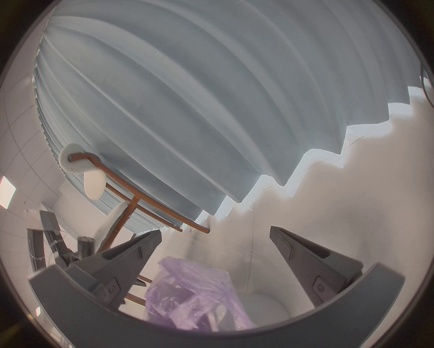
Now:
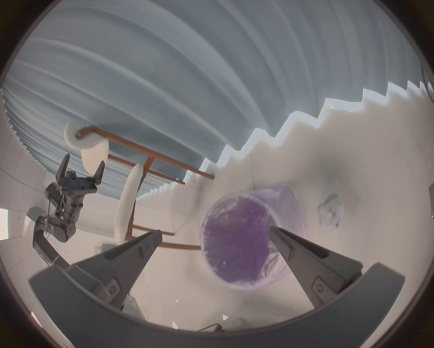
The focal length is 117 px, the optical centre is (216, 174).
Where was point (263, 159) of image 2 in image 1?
[269, 215]
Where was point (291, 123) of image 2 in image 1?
[306, 165]
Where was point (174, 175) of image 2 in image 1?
[170, 220]
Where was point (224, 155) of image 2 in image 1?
[223, 206]
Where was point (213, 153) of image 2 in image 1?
[211, 203]
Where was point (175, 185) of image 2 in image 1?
[172, 231]
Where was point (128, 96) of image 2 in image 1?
[123, 131]
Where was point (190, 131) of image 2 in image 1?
[183, 176]
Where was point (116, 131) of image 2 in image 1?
[115, 164]
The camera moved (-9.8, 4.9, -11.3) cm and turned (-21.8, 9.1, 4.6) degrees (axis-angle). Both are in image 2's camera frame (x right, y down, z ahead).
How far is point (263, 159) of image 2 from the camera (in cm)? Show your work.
Same point in image 1: (269, 215)
Lens distortion: too large to triangulate
Depth: about 53.2 cm
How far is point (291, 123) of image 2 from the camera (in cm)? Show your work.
Same point in image 1: (306, 165)
Lens distortion: too large to triangulate
Depth: about 46.8 cm
